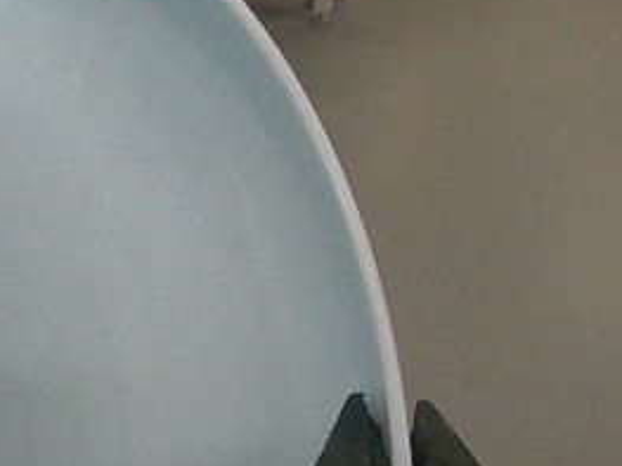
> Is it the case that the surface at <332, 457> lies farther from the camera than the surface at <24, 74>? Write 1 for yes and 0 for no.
0
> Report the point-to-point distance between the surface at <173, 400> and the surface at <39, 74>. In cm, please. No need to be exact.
5
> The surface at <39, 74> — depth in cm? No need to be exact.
13
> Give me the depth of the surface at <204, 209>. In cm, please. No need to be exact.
12
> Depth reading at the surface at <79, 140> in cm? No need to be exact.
13
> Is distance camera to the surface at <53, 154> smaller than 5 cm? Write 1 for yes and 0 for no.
0
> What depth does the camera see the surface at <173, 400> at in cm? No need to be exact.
12
